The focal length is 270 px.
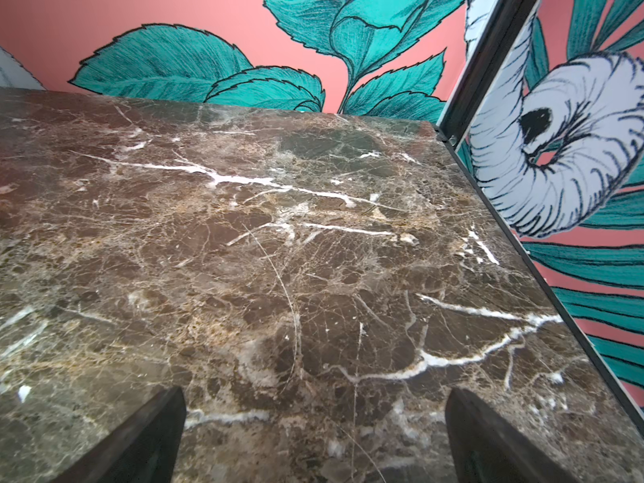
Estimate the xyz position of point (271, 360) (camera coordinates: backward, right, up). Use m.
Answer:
(-0.166, -0.032, -0.070)

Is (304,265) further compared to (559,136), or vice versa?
(559,136)

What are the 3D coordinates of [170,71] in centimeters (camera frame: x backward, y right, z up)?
(-35.9, -20.1, 21.1)

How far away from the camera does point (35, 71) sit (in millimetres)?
339

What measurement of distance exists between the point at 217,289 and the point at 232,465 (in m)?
0.099

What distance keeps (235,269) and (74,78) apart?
371mm

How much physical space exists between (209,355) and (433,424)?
0.454 ft

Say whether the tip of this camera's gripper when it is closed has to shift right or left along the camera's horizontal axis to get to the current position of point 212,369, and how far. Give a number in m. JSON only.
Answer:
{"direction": "left", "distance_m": 0.061}

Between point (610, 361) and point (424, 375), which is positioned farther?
point (610, 361)

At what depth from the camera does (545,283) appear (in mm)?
245

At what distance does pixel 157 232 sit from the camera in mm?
213

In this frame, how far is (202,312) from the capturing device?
17.8 centimetres

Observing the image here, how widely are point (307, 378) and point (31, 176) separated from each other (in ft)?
0.947

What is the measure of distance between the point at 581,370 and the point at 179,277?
0.291 m

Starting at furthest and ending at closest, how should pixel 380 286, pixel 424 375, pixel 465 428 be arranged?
pixel 380 286 → pixel 424 375 → pixel 465 428

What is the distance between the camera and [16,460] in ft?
0.392

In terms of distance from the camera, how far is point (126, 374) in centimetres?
14.9

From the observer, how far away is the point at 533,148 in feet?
1.087

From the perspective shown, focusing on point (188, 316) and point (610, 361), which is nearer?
point (188, 316)

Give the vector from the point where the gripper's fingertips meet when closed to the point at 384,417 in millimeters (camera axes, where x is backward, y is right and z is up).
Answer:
(-63, 40, -43)

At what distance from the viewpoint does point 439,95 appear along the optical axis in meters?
0.426

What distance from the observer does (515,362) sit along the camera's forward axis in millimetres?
190

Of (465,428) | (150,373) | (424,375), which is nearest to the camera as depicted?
(465,428)

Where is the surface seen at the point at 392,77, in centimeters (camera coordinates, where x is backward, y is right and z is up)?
(-40.1, 10.1, 22.0)

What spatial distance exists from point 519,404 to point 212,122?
37.7 centimetres

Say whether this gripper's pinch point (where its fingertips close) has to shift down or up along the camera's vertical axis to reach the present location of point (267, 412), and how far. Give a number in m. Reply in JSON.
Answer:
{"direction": "down", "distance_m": 0.037}

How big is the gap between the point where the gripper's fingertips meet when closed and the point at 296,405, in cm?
7.0
